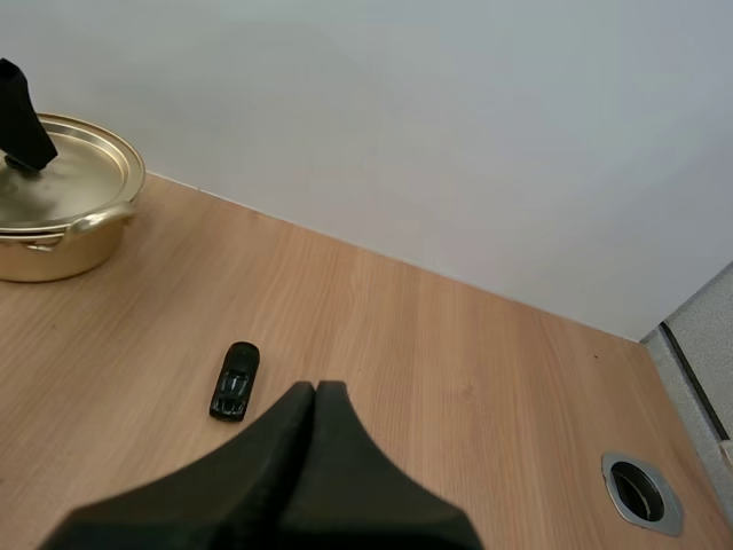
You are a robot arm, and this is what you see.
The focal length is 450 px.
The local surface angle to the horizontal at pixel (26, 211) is 5 deg.
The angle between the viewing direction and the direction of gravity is 50 deg.
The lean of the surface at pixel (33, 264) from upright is 11 deg.
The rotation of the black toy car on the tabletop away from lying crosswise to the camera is 87 deg.
